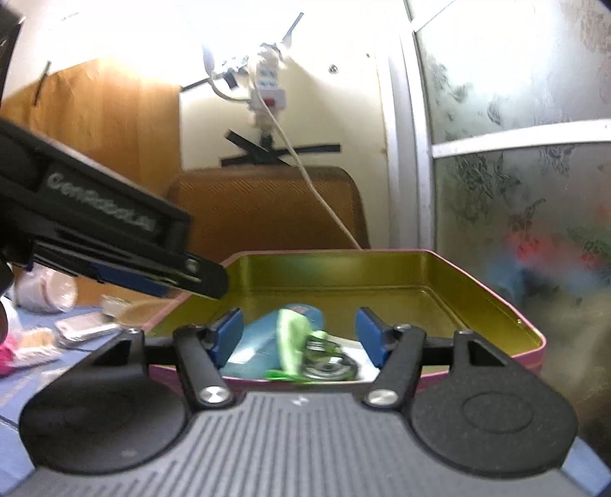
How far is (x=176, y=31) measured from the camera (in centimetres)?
43.7

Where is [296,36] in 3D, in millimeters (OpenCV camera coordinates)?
(-2, -441, 485)

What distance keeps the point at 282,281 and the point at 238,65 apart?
40.9 cm

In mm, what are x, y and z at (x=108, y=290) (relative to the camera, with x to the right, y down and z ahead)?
(-384, 90, 485)

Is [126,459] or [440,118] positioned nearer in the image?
[126,459]

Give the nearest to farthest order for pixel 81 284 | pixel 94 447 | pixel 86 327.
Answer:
pixel 94 447 → pixel 86 327 → pixel 81 284

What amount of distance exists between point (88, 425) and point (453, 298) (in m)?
0.367

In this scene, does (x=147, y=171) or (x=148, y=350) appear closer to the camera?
(x=148, y=350)

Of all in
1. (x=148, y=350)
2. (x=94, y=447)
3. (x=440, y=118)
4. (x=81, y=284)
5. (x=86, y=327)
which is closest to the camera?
(x=94, y=447)

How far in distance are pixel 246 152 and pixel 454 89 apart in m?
0.391

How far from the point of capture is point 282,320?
259 millimetres

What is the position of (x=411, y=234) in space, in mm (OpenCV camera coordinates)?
(228, -24, 543)

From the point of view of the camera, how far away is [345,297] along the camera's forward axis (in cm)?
42.9

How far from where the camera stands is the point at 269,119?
0.472 metres

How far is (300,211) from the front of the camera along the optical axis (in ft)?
1.588

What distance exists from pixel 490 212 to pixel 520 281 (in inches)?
4.34

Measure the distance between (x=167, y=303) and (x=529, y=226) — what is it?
459mm

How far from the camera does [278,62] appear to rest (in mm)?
450

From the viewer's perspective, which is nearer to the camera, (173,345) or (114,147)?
(173,345)

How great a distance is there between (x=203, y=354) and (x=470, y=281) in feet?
0.961

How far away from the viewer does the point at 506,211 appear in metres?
0.314

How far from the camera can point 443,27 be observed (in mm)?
338

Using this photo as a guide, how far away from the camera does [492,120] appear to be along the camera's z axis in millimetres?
305
